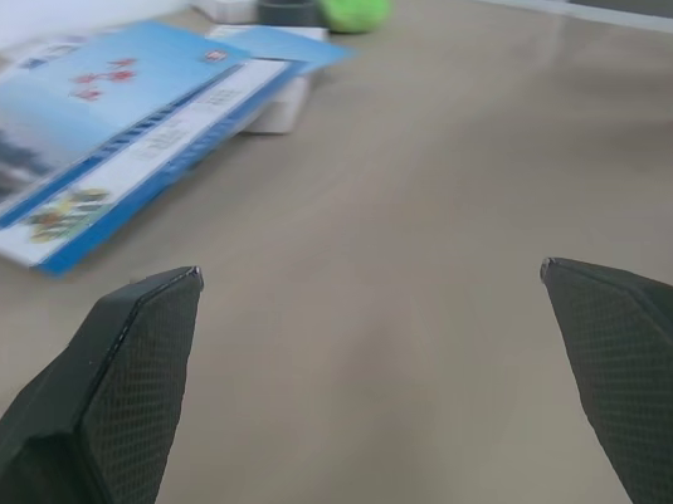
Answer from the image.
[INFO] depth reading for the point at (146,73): 11.9 inches.
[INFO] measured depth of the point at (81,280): 7.8 inches.
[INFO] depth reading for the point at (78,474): 2.2 inches.
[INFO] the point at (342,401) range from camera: 6.0 inches.
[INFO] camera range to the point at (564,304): 3.6 inches.
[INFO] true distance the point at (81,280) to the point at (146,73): 6.3 inches.
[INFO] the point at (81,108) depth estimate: 10.7 inches.
